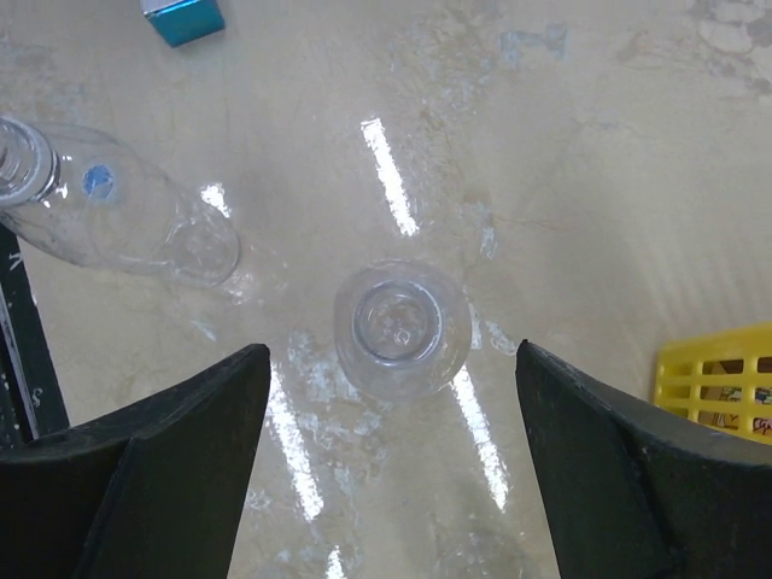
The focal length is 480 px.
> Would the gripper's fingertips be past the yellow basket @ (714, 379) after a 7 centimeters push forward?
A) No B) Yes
B
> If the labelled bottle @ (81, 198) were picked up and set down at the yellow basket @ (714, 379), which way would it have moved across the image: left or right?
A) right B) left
A
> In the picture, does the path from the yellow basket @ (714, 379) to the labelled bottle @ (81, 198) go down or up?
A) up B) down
A
